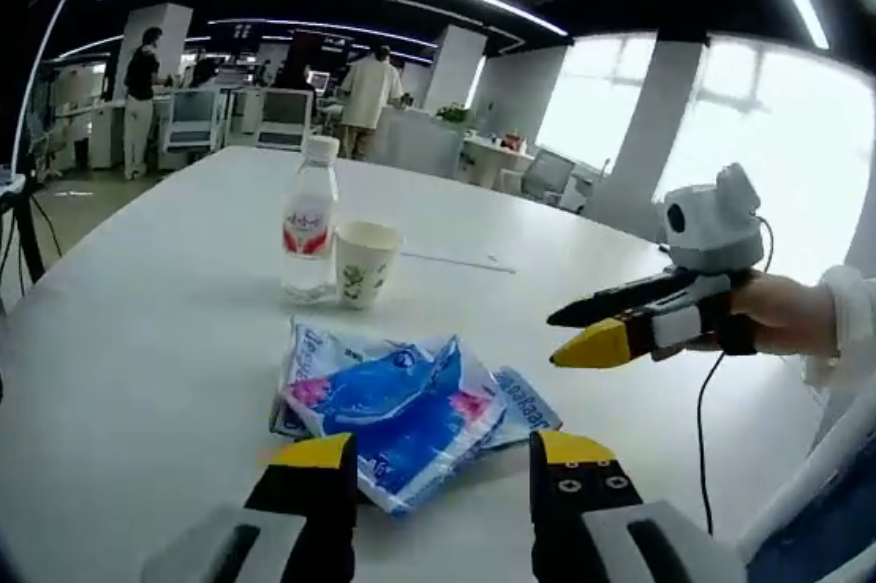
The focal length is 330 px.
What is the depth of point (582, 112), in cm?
339.8
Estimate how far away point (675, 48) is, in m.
1.895
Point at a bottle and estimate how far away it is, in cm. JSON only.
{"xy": [309, 217], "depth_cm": 28.8}
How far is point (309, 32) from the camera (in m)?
2.291
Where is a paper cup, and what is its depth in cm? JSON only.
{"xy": [354, 267], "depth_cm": 33.2}
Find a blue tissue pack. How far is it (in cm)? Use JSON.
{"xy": [421, 403], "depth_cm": 20.9}
